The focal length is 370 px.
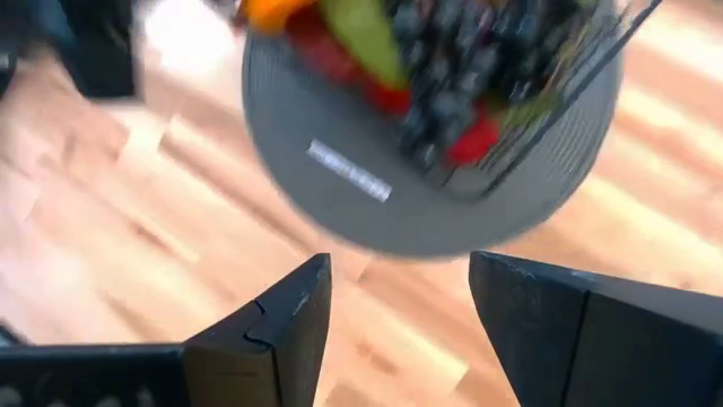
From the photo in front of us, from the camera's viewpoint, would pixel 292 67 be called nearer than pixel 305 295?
No

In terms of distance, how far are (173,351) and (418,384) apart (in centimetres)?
39.8

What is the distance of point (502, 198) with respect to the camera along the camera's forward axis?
1.186ft

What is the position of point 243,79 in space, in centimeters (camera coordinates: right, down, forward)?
(-13.9, -13.9, 40.5)

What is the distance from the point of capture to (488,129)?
289 mm

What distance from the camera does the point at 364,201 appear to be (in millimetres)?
385

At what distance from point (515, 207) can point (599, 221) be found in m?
0.078

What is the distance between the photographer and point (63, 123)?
450 millimetres

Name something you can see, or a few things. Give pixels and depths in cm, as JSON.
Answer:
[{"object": "disc", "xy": [418, 221], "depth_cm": 37.6}]

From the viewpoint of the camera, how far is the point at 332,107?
1.271 feet

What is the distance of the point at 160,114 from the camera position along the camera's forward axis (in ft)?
1.395

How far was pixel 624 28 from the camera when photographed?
13.20 inches

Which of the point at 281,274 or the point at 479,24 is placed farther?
the point at 281,274

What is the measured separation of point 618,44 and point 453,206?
0.697ft

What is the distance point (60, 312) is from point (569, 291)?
598 millimetres

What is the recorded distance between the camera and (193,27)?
413 millimetres

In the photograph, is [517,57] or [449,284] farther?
[449,284]

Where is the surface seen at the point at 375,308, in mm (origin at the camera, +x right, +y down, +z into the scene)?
(7, 109, 389)
